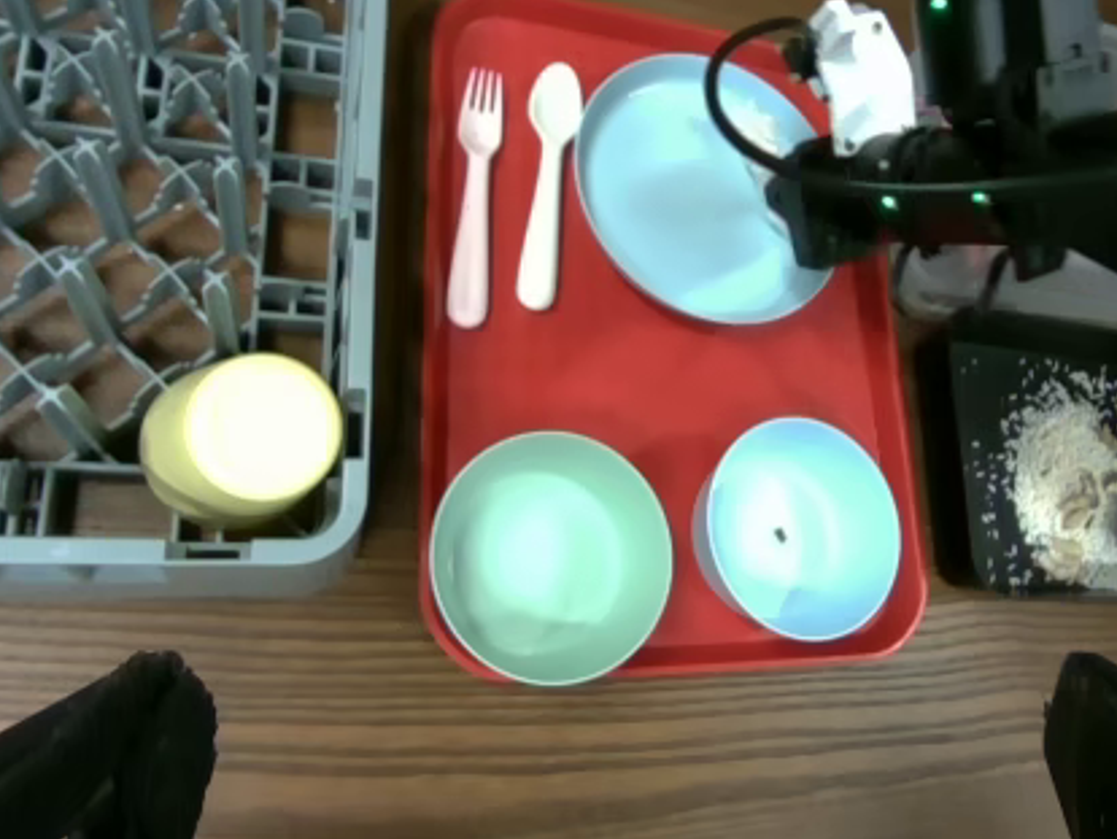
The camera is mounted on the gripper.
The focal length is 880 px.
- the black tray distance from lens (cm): 60.7
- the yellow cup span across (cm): 7.6
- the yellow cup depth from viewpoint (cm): 32.8
